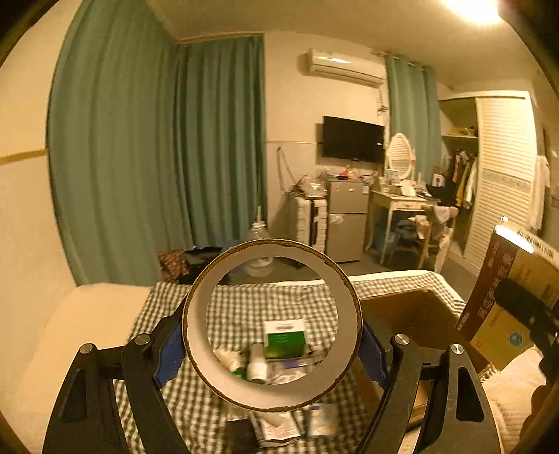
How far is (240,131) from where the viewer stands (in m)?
1.89

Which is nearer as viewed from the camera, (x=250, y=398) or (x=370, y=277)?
(x=250, y=398)

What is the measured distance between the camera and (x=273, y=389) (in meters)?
0.09

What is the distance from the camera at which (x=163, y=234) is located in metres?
1.73

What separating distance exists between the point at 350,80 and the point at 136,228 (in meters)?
2.38

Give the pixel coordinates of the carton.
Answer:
[492,331]

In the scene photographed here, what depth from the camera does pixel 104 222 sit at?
85.3 cm

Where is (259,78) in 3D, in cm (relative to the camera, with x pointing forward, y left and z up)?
(167.4, 10.6, 157.3)

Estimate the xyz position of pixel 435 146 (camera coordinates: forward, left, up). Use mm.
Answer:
(1892, -2045, 1150)

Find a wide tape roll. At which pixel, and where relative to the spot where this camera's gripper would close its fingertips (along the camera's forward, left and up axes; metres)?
(273, 388), offset (-0.039, -0.002, -0.042)

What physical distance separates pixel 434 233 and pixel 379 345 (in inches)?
72.96

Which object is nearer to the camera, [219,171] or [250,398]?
[250,398]

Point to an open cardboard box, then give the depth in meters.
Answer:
[412, 307], 0.426 meters

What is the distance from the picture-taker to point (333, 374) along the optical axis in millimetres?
81

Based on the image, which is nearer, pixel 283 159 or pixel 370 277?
pixel 370 277

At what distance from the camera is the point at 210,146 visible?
192.0 centimetres

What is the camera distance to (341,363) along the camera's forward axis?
0.08 metres

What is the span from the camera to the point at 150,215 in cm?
145.1

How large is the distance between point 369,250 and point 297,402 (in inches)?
94.55

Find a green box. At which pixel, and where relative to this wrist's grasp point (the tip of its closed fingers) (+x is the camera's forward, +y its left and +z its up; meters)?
(285,341), offset (0.260, -0.030, -0.166)

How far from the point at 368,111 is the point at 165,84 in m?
2.04

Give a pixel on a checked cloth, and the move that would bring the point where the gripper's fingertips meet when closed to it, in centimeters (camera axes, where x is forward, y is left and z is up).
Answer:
[245, 300], offset (45.8, 7.1, -14.0)
